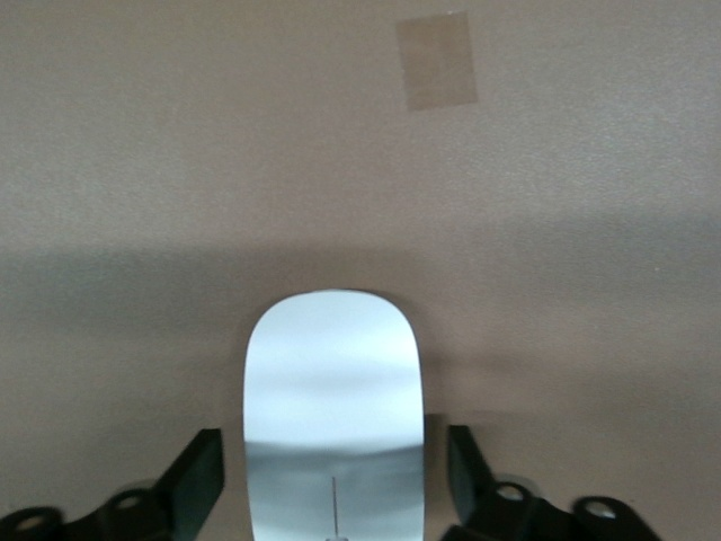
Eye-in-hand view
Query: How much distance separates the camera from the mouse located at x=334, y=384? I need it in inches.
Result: ~5.6 inches.
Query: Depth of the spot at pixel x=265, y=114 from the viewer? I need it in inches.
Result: ~5.8 inches.
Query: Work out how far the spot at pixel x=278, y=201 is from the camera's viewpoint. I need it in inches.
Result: ~5.9 inches.
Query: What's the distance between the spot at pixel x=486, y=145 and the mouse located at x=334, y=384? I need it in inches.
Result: ~3.7 inches.
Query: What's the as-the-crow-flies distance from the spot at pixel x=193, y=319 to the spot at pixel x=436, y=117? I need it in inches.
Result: ~4.3 inches.
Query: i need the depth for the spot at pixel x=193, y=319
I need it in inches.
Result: ~6.1 inches.
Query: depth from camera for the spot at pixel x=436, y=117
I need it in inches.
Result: ~5.8 inches.
